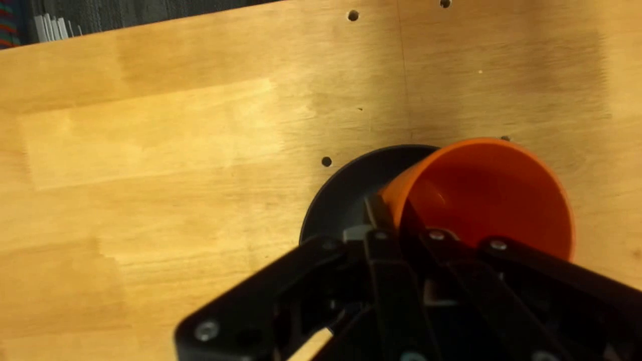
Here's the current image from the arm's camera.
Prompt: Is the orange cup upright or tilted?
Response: Tilted

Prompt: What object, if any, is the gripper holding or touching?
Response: The gripper is holding an orange cup.

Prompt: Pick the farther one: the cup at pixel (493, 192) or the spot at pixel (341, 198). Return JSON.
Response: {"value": "spot at pixel (341, 198)"}

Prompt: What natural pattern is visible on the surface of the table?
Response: Wood grain

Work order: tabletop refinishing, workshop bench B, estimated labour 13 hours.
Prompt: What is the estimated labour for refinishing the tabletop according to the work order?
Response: The estimated labour is 13 hours.

